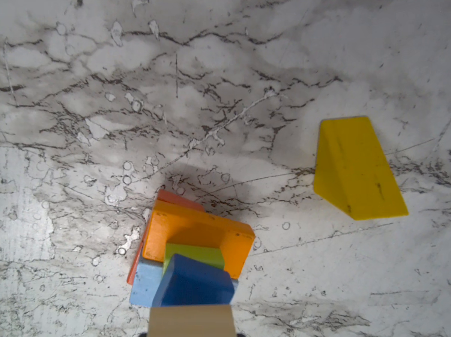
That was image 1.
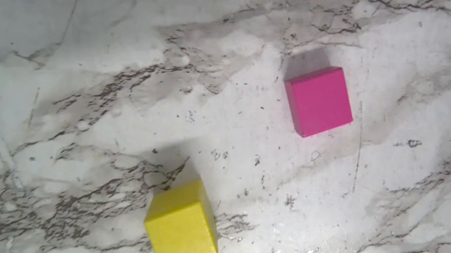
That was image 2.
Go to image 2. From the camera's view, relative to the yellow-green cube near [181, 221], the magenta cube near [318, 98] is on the right.
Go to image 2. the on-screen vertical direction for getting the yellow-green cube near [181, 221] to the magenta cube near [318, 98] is up
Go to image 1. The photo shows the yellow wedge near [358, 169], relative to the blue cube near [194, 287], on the right.
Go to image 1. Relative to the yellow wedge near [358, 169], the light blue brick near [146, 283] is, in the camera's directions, 115 millimetres left, 60 millimetres down and 9 millimetres forward.
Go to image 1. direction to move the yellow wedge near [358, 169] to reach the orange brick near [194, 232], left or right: left
